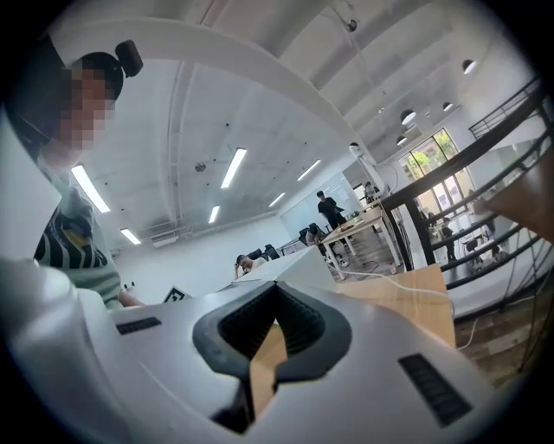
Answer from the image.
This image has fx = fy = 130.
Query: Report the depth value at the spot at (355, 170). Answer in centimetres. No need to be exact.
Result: It's 451 centimetres away.
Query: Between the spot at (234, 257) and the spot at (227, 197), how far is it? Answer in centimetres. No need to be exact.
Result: Somewhere around 256 centimetres.
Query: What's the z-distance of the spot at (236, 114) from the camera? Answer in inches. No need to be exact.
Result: It's roughly 87 inches from the lens.
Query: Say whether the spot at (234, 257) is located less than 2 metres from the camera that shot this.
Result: no
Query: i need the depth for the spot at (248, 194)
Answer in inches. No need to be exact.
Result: Somewhere near 220 inches.
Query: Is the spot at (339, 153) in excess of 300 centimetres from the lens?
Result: yes
